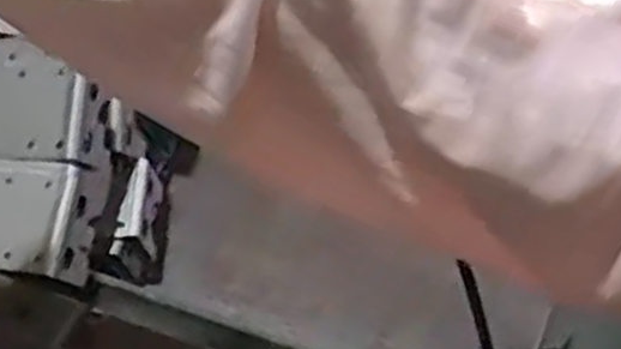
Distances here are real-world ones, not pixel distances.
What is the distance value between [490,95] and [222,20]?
77mm

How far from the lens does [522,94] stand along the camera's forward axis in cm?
23.5

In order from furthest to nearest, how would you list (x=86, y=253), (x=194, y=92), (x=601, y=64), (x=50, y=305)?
(x=86, y=253), (x=50, y=305), (x=194, y=92), (x=601, y=64)

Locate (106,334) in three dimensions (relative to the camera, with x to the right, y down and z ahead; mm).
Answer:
(-109, 85, 477)

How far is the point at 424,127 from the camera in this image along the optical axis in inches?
9.94

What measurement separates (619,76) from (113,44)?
0.143 metres

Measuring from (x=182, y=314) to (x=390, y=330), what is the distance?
131 mm

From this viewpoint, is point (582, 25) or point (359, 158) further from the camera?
point (359, 158)

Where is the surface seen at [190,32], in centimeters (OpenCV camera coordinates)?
(-3.5, -4.0, 26.0)

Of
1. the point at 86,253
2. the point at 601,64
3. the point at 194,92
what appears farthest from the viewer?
the point at 86,253

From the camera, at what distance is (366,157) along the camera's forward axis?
277 millimetres

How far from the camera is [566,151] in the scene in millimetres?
232

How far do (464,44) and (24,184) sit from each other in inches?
14.55

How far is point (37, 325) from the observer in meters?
0.487

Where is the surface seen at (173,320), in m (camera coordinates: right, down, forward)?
(-0.081, 0.087, 0.529)

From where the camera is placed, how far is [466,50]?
0.789ft

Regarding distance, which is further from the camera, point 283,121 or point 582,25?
point 283,121

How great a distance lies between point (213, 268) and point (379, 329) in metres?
0.117

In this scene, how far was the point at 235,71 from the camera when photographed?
0.262 meters

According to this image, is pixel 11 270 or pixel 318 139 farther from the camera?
pixel 11 270

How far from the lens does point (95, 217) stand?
555 millimetres

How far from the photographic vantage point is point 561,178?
0.236 m
